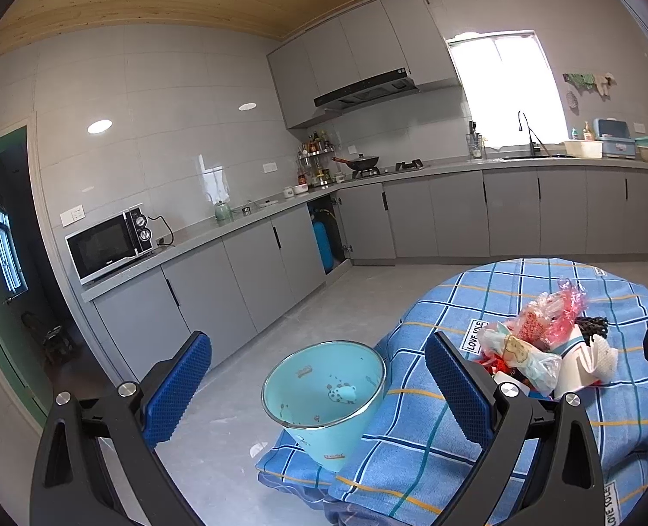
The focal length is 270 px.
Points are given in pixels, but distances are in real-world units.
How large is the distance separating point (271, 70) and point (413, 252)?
7.978 ft

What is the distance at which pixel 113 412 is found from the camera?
0.050 metres

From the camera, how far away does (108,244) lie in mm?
985

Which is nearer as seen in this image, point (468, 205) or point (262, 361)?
point (262, 361)

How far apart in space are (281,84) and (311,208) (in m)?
1.457

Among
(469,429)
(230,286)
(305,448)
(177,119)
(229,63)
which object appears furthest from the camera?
(229,63)

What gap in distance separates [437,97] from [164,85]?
7.722 feet

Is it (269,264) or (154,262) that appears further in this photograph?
(269,264)

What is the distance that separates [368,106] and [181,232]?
6.948 ft

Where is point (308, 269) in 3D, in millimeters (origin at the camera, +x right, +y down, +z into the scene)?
(-117, 47, 2014)

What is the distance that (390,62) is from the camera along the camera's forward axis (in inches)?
67.40

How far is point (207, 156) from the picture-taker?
186.3cm

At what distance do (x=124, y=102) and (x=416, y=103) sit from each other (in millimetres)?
2477

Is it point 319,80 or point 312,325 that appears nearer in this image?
point 312,325

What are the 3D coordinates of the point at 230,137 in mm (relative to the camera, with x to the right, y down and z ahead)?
(-805, -1089, 2031)

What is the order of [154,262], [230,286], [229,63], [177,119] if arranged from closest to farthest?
1. [154,262]
2. [230,286]
3. [177,119]
4. [229,63]

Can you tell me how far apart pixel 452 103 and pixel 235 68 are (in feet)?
6.784

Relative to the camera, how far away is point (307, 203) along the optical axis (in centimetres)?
218.6

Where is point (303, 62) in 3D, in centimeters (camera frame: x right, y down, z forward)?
(-19.5, -201.5, 211.2)

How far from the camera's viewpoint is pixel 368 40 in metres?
1.696

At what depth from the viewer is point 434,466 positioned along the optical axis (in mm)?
221

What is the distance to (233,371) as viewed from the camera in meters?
1.422

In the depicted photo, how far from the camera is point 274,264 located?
1731 mm
